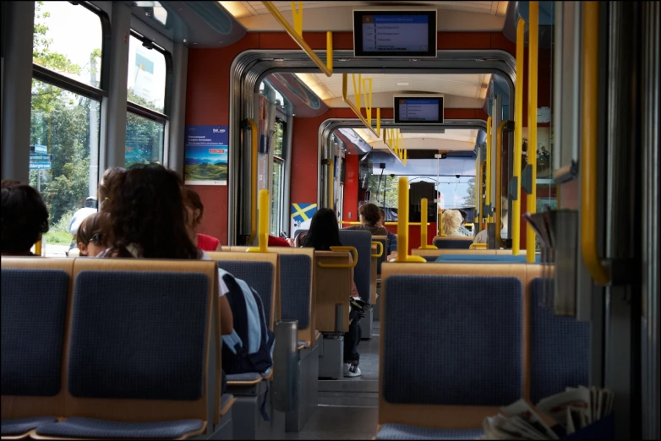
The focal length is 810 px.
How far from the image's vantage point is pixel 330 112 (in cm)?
1388

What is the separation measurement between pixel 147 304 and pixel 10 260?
0.54 metres

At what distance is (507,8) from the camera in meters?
2.50

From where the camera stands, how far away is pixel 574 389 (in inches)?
88.1

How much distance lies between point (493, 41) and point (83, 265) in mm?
5409

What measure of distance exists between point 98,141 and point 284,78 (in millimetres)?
4984

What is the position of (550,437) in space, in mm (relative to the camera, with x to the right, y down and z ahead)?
(563, 554, 2066)

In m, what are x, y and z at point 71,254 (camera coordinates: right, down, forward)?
(-1.51, 0.20, 4.72)

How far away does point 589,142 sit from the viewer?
6.52 ft

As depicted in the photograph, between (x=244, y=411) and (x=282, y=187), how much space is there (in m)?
11.0

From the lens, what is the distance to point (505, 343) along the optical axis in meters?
2.79

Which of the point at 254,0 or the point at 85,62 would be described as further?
the point at 85,62

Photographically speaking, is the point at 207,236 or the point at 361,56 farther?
the point at 361,56

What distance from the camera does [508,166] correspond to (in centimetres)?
680

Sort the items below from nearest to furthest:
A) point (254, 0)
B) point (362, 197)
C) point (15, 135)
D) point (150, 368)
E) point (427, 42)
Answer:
1. point (254, 0)
2. point (150, 368)
3. point (15, 135)
4. point (427, 42)
5. point (362, 197)

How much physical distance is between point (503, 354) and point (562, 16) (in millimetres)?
1163

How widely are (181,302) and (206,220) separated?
5178 millimetres

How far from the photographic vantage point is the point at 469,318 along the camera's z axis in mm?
2803

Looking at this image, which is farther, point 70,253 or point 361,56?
point 361,56

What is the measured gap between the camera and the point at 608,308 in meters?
2.13

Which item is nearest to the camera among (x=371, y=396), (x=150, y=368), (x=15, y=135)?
(x=150, y=368)

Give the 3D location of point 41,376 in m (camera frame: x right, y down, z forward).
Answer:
(-0.95, 0.51, 2.66)

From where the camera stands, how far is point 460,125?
1305 centimetres
